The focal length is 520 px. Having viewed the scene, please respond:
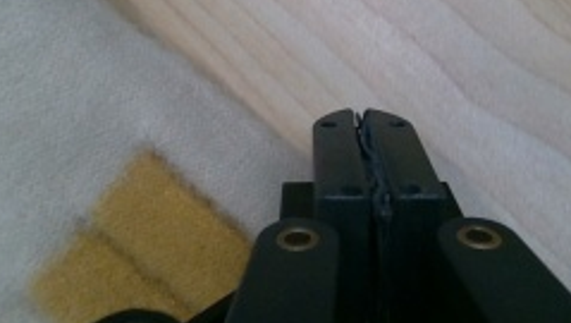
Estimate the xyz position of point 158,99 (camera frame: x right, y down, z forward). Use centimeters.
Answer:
(-2.8, -1.4, 11.5)

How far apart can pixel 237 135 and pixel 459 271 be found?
6.7 cm

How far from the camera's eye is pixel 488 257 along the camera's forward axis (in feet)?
0.214

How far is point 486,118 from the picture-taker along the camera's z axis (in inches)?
4.60

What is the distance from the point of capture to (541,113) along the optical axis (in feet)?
0.381

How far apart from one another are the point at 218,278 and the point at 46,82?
0.054 m

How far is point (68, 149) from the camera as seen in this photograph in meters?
0.109

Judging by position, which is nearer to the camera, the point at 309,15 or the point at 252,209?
the point at 252,209

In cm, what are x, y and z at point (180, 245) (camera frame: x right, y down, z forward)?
(-1.8, 1.4, 9.3)

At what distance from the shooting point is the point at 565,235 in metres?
0.111

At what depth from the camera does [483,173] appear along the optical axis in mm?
114

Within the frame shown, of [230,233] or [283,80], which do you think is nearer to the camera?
[230,233]

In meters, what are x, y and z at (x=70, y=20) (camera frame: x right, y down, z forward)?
(-0.045, -0.030, 0.109)

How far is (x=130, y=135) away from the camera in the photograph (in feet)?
0.367

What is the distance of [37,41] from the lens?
106mm

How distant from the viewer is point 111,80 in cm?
11.1

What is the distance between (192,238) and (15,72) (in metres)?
0.050

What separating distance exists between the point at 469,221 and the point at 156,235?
0.185 feet

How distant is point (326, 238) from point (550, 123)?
74mm

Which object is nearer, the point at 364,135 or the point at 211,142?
the point at 364,135

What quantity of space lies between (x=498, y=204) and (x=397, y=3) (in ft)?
0.174
